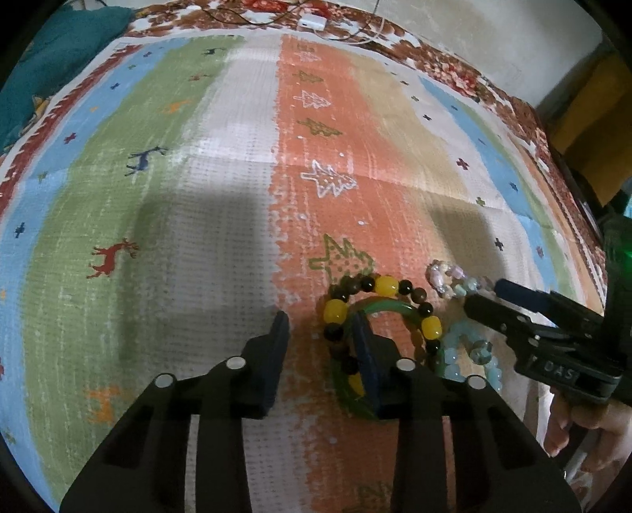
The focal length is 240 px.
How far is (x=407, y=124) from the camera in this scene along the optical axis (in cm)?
26.7

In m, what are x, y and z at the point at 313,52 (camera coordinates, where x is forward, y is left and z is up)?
(0.307, 0.011, 0.363)

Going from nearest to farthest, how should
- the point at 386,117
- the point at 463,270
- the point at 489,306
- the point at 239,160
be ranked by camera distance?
1. the point at 489,306
2. the point at 239,160
3. the point at 463,270
4. the point at 386,117

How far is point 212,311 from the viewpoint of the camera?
0.369ft

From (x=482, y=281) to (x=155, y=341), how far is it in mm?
244

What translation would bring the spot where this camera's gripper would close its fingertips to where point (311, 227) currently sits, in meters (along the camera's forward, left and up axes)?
(0.022, 0.005, 0.056)

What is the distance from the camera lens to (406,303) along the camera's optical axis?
0.142m

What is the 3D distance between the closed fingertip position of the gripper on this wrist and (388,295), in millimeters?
45

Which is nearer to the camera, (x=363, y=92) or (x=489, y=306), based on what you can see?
(x=489, y=306)

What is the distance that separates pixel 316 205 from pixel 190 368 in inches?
4.93

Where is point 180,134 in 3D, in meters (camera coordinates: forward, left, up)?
(0.155, 0.114, 0.103)

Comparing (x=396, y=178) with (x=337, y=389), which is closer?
(x=337, y=389)

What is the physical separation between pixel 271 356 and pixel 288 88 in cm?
27.4

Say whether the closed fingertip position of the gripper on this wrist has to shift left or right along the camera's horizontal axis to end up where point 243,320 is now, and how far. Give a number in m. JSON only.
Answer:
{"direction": "left", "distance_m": 0.039}

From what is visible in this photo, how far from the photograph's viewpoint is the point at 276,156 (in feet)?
0.560

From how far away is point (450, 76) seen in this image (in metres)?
0.517

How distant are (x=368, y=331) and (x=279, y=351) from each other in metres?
0.038

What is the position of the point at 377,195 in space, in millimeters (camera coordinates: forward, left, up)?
(184, -45, 51)

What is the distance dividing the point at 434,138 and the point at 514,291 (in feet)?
0.735

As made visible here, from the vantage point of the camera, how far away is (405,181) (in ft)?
0.672

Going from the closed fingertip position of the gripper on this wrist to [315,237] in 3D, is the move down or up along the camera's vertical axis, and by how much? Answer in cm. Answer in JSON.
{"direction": "up", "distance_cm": 4.9}

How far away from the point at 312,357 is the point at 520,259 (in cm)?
27.1

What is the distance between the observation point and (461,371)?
138 millimetres

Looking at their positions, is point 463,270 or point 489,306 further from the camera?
point 463,270

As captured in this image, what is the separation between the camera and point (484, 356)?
144mm

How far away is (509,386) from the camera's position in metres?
0.142

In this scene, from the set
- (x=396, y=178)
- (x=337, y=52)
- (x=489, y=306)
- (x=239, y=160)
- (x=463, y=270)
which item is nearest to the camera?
(x=489, y=306)
